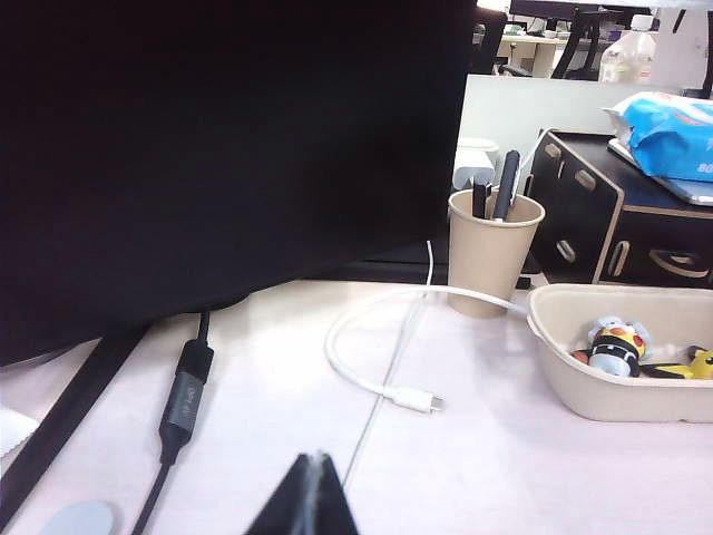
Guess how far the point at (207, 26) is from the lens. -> Roughly 26.2 cm
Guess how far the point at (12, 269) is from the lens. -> Roughly 26.5 cm
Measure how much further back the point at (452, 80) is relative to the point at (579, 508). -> Roughly 9.9 cm
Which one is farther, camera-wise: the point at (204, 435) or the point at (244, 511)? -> The point at (204, 435)
